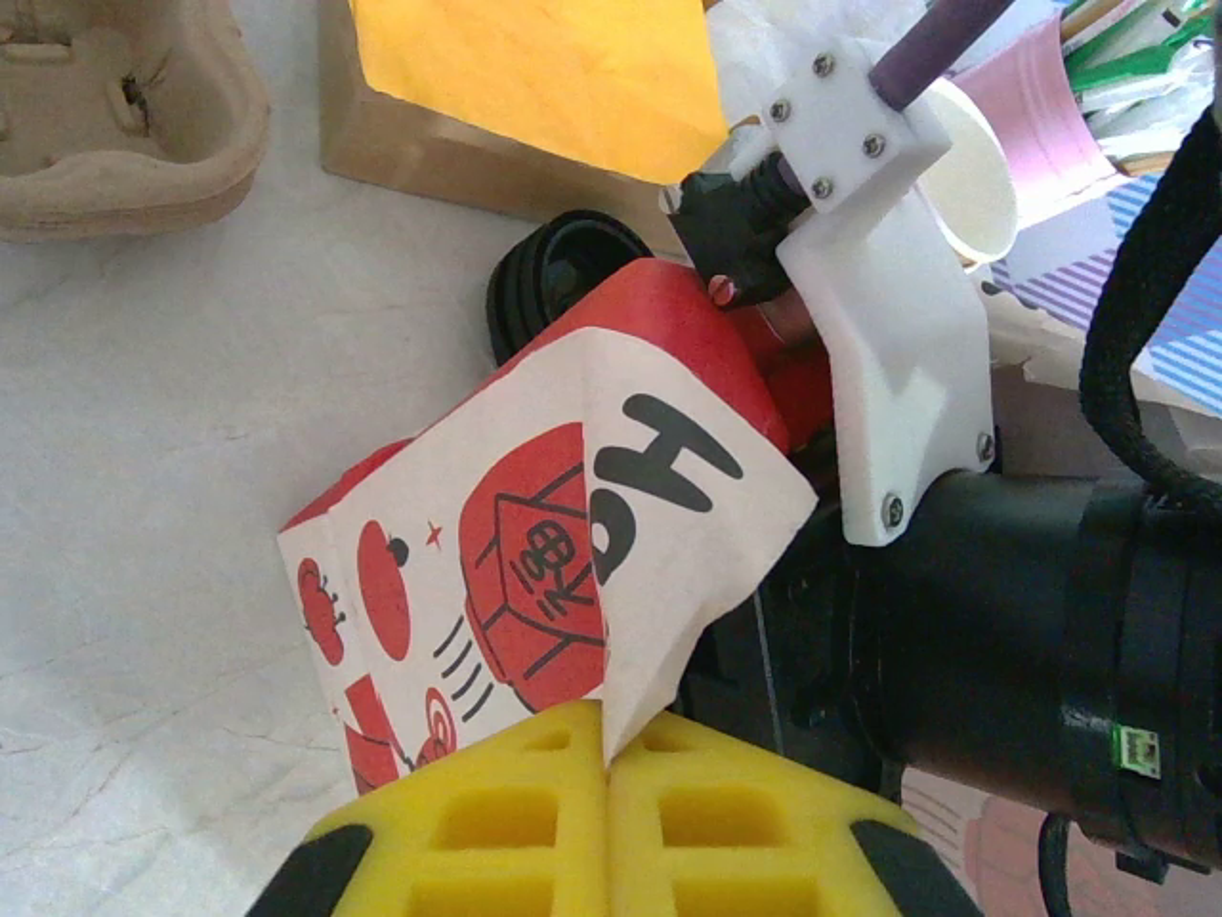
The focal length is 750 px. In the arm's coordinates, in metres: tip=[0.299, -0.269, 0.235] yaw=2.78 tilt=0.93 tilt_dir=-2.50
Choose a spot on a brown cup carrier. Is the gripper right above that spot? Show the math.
Brown cup carrier: at (134, 100)
Spot straight below the gripper: (249, 705)
Offset right in the image ~ -0.067 m
Offset up in the image ~ 0.202 m
Image right, in the arm's axes = (cos(yaw), sin(yaw)) = (cos(2.78), sin(2.78)) = (-0.935, 0.354)
Image up, in the arm's axes = (-sin(yaw), cos(yaw)) = (-0.354, -0.935)
Move = offset right * image right + offset up * image up = -0.067 * (-0.935, 0.354) + 0.202 * (-0.354, -0.935) = (-0.009, -0.213) m
New position = tip + move = (0.299, -0.269) + (-0.009, -0.213) = (0.290, -0.482) m
Length of the move = sqrt((-0.009)**2 + (-0.213)**2) = 0.213 m
Lined up (within 0.02 m)? 0.213 >= 0.02, so no
